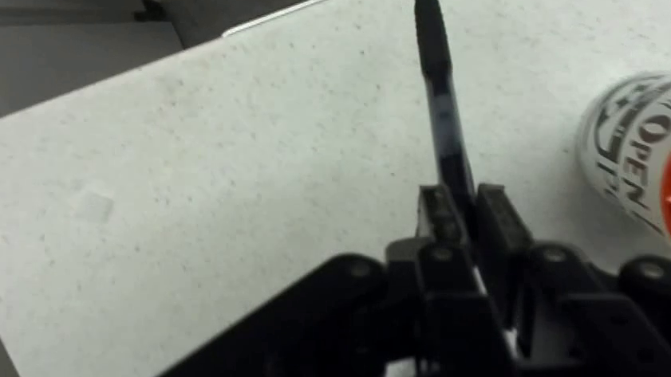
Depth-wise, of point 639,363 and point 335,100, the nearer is point 639,363.
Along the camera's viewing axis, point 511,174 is 345 millimetres out.
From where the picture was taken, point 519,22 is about 322 millimetres away.
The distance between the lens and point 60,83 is 712 millimetres.
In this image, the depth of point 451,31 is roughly 325 millimetres.
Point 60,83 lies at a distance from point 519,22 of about 585 millimetres.
